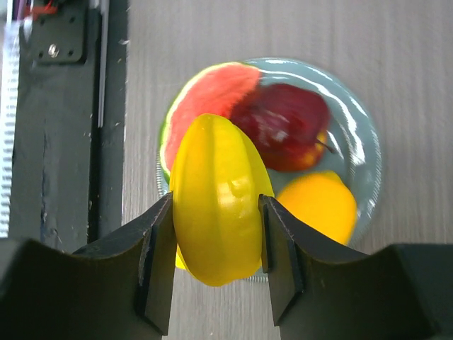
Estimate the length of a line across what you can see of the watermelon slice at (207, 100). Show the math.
Actual size ~ 10.7 cm
Edge pixels: (160, 145), (245, 65)
Size in the image = sqrt((245 - 160)**2 + (145 - 65)**2) = 117 px
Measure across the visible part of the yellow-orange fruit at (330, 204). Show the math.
Actual size ~ 6.0 cm
Edge pixels: (293, 181), (356, 220)
Size in the image = sqrt((356 - 293)**2 + (220 - 181)**2) = 74 px
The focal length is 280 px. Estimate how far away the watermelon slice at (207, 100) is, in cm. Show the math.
Depth = focal length * actual size / size in the image = 280 * 10.7 / 117 = 25.6 cm
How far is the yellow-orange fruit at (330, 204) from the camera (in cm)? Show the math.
Depth = focal length * actual size / size in the image = 280 * 6.0 / 74 = 22.7 cm
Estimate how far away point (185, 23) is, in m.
0.311
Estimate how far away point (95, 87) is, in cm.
33.0
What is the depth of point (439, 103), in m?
0.265
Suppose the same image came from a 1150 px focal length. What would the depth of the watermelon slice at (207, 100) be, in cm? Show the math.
Depth = focal length * actual size / size in the image = 1150 * 10.7 / 117 = 105.2 cm
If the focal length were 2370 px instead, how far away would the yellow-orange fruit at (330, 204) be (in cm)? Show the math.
Depth = focal length * actual size / size in the image = 2370 * 6.0 / 74 = 192.2 cm
